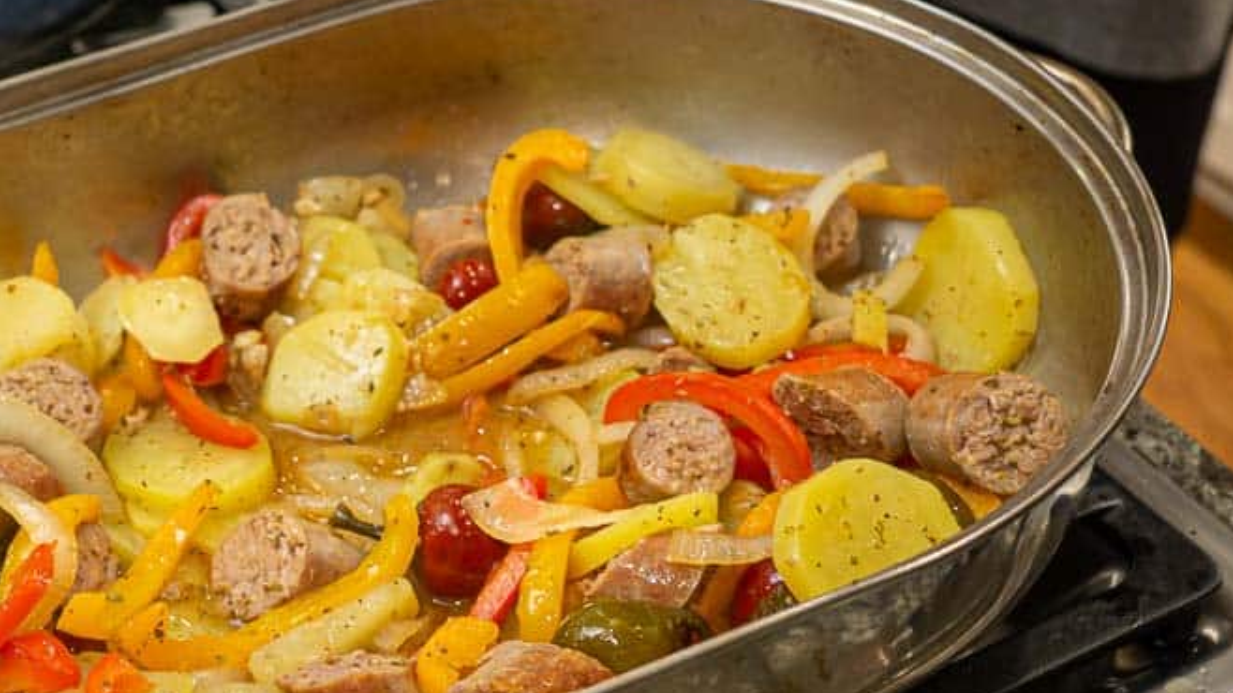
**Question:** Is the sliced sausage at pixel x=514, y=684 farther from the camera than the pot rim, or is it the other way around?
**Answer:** The pot rim

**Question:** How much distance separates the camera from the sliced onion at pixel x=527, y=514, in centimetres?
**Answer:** 63.5 cm

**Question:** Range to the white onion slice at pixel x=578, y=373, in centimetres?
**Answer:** 70.0 cm

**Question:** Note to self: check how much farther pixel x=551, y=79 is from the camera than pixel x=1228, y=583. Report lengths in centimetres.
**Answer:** 14.9 cm

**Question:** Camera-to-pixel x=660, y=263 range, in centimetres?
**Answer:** 71.1 cm

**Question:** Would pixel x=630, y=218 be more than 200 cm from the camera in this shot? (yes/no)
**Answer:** No

